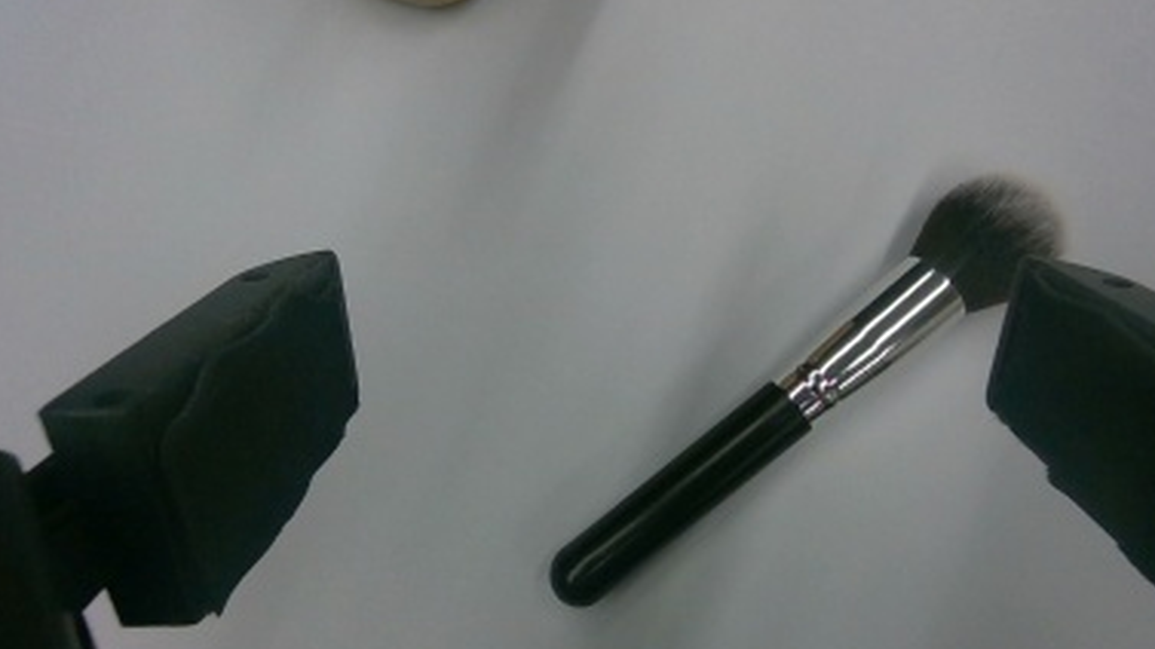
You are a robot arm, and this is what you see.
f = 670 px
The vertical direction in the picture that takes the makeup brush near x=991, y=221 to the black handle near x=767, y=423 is down.
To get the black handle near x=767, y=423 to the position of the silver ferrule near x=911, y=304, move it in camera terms 37 millimetres right, 31 millimetres up and 3 millimetres back.
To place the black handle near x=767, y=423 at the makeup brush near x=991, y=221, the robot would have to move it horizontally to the right in the image.
